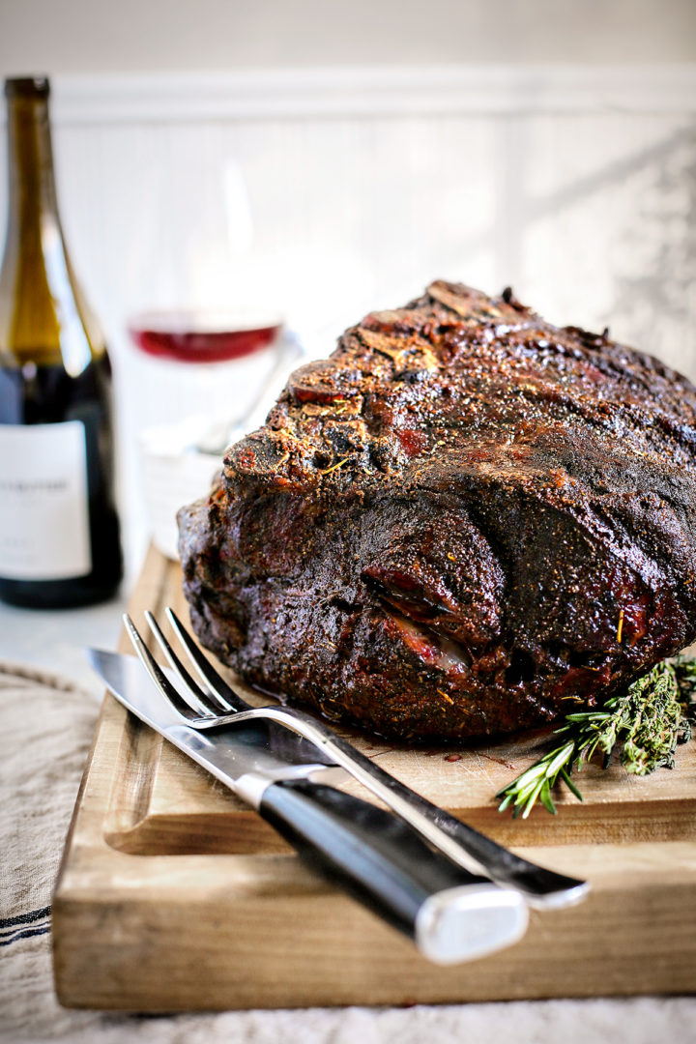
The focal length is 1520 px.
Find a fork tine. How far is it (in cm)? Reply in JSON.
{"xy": [183, 674], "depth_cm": 71.6}
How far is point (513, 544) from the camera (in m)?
0.653
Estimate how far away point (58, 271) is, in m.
1.053
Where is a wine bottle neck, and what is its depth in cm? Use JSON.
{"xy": [30, 170], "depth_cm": 101.4}
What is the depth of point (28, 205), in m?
1.037
